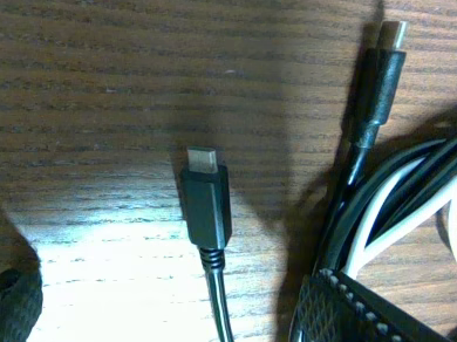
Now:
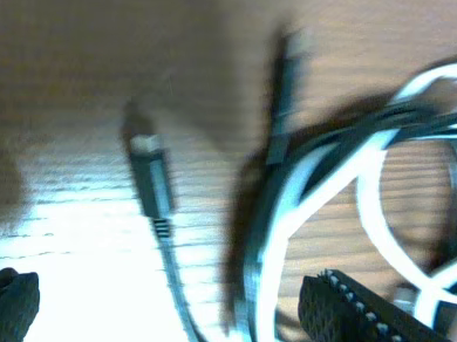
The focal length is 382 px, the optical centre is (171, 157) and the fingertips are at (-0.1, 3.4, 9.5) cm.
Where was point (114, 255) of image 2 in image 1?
[152, 285]
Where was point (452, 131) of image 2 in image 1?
out of view
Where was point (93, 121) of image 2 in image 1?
[137, 127]
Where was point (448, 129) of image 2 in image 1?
out of view
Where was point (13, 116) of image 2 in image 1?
[39, 118]
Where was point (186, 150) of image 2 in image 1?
[246, 163]
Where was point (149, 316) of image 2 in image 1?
out of view
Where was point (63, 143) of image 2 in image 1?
[100, 153]
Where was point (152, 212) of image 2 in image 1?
[204, 240]
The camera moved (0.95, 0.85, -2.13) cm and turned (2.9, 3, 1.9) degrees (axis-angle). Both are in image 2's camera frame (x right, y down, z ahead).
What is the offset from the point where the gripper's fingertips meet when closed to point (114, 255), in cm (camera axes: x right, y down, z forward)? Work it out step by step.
In image 1: (152, 285)
Lens distortion: small
Corrected for the turn = (152, 285) rotated by (-2.9, -3, -1.9) degrees = (136, 308)
Parallax in y = 308 - 255 = 53 px
Pixels from centre = 308 - 157 = 151 px
Depth = (focal length · move down - pixels from centre · move ahead) / parallax = (382 · 0.85 - 151 · (-2.13)) / 53 = (324.7 - (-321.63)) / 53 = 646.33 / 53 = 12.2 cm
Right of the camera = (x - centre x) · depth / focal length = (114 - 171) · 12.2 / 382 = -1.8 cm
Down from the camera = (y - centre y) · depth / focal length = (255 - 157) · 12.2 / 382 = 3.1 cm
From the fingertips = (right, down, depth) - fingertips = (-1.8, 3.1, 12.2) - (-0.1, 3.4, 9.5) = (-1.7, -0.3, 2.7) cm
Between the fingers? no
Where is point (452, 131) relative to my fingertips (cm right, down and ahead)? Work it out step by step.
In image 1: out of view, so can't triangulate
Estimated depth ≈ 13.8 cm
Right of the camera ≈ 10.3 cm
Down from the camera ≈ -0.9 cm
From the fingertips = (right, down, depth) - fingertips = (10.3, -0.9, 13.8) - (-0.1, 3.4, 9.5) = (10.4, -4.3, 4.3) cm
Between the fingers? no
